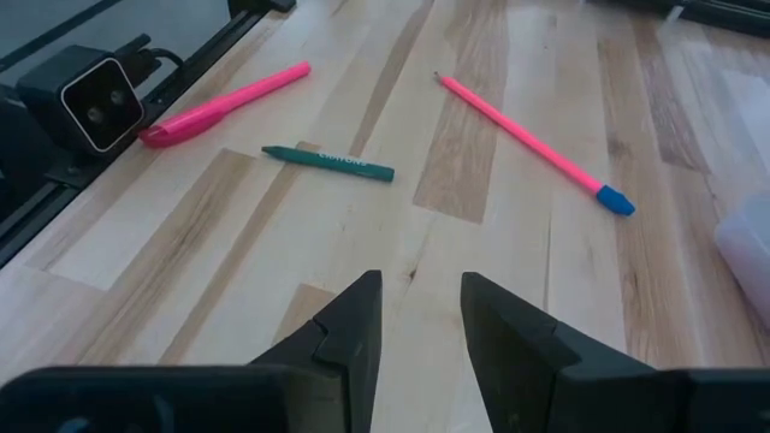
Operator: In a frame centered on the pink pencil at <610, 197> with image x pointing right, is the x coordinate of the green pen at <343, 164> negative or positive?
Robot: negative
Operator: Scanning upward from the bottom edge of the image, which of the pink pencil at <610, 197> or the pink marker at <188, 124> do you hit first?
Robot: the pink pencil
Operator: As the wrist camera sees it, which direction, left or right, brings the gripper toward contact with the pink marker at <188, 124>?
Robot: left
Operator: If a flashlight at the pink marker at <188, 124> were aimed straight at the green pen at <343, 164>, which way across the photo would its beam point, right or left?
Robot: right
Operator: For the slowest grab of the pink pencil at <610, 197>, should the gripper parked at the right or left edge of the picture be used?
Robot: left
